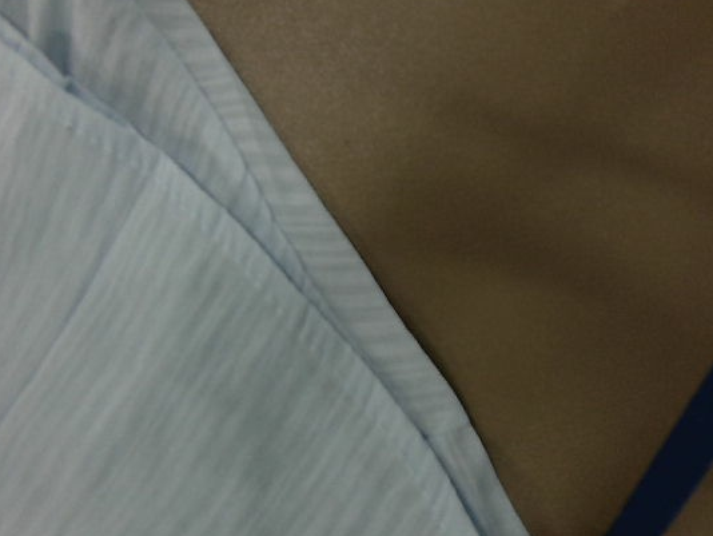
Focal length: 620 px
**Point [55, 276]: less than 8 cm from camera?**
No

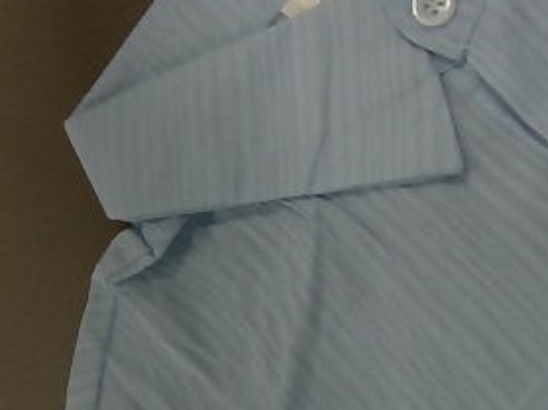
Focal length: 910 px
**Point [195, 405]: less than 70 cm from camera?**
Yes

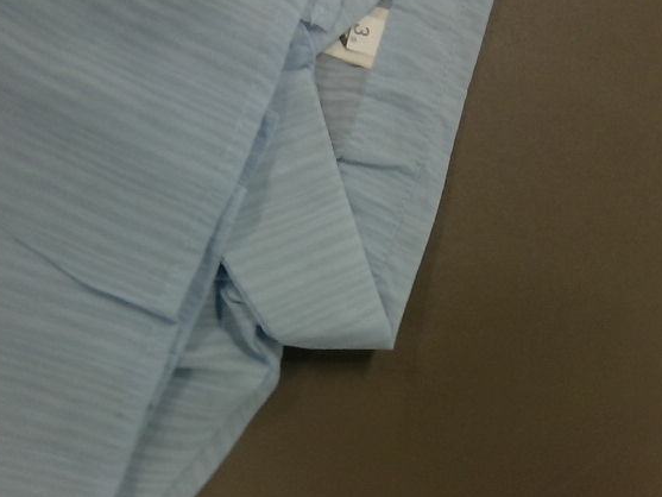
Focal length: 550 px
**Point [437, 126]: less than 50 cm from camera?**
Yes

